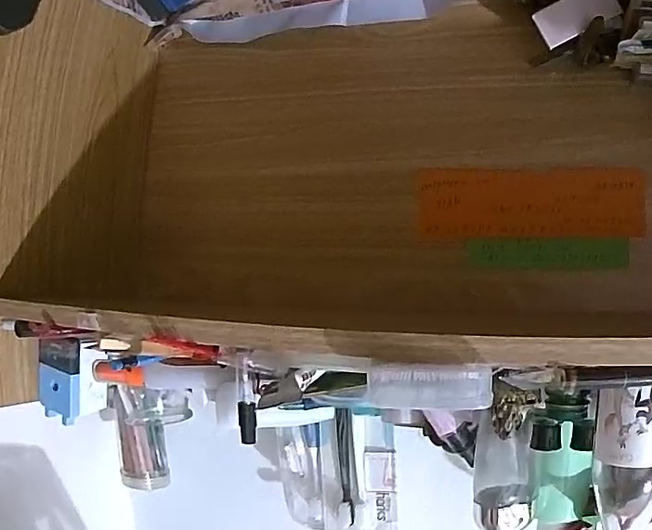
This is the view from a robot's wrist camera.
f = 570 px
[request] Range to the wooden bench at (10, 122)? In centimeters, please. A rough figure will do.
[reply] 44
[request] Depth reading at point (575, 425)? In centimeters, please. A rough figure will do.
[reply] 36
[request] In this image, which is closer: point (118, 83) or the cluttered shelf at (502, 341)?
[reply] cluttered shelf at (502, 341)
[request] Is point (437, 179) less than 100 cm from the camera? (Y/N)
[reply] Y
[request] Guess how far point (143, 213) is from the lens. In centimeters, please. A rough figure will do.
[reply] 63
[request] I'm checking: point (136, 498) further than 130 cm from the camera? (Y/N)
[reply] N
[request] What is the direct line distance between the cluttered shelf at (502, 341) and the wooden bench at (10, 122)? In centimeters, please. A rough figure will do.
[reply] 43
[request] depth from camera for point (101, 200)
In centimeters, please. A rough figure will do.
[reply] 57
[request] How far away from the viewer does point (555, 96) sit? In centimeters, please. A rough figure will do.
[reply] 47
